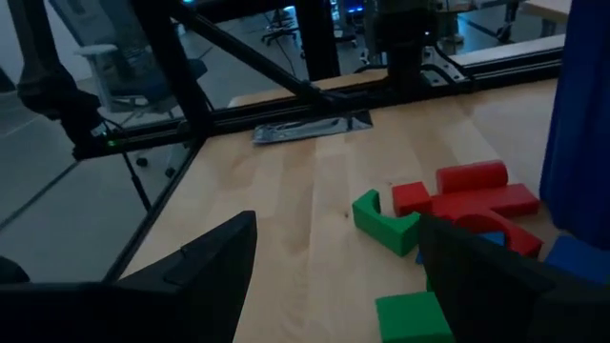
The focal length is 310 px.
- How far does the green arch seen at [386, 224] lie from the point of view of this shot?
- 27 cm
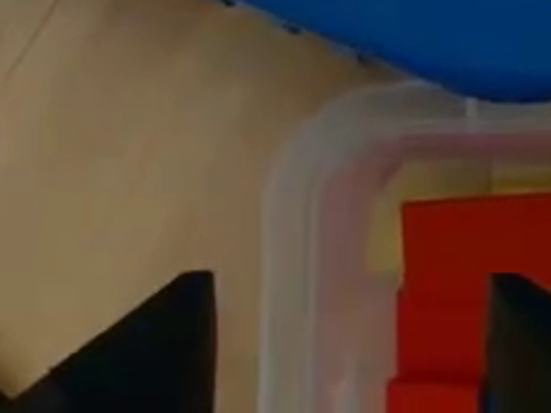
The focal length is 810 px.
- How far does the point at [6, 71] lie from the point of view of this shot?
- 40 cm
